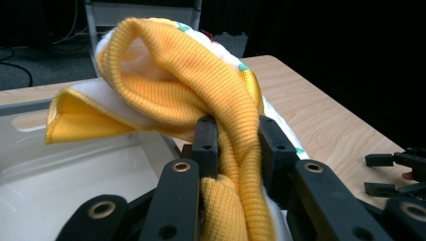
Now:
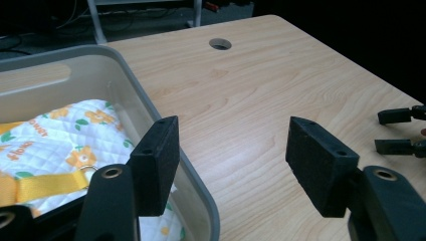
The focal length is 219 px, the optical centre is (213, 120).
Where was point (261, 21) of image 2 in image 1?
[260, 61]
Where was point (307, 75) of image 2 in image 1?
[303, 116]
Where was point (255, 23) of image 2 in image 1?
[255, 63]
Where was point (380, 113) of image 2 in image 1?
[367, 157]
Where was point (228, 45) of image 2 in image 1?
hidden
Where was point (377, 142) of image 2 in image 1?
[366, 184]
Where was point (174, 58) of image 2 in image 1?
hidden
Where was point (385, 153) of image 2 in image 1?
[373, 194]
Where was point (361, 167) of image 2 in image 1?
hidden
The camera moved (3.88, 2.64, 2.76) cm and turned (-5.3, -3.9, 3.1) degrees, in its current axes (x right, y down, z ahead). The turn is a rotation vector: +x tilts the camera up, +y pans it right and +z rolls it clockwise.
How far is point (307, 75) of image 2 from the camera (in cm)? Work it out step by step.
Same point in image 1: (303, 116)
Lens distortion: small
With the camera's turn undone = (303, 116) rotated by (5.3, 3.9, -3.1) degrees = (321, 90)
Shift in y = 90 - 75 = 15 px
Pixels from centre = 90 - 120 = -30 px
Depth = (focal length * move down - pixels from centre * move ahead) / shift = (219 * 2.64 - (-30) * 2.76) / 15 = (578.16 - (-82.8)) / 15 = 660.96 / 15 = 44.1 cm
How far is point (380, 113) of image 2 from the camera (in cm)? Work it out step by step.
Same point in image 1: (367, 157)
Lens distortion: small
With the camera's turn undone = (367, 157) rotated by (5.3, 3.9, -3.1) degrees = (390, 129)
Shift in y = 129 - 113 = 16 px
Pixels from centre = 129 - 120 = 9 px
Depth = (focal length * move down - pixels from centre * move ahead) / shift = (219 * 2.64 - 9 * 2.76) / 16 = (578.16 - 24.84) / 16 = 553.32 / 16 = 34.6 cm
